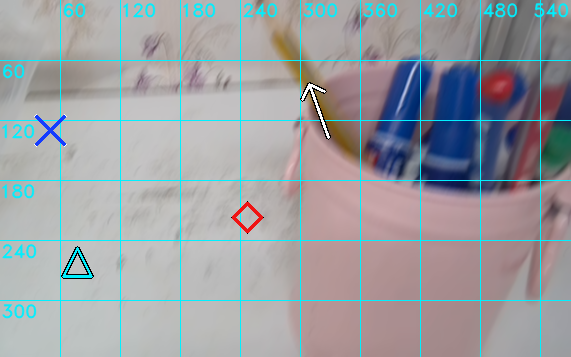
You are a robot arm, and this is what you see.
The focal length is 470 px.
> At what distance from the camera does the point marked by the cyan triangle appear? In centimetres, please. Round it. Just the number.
27
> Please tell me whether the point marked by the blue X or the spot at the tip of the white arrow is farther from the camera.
point marked by the blue X
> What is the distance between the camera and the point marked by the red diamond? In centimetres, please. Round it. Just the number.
32
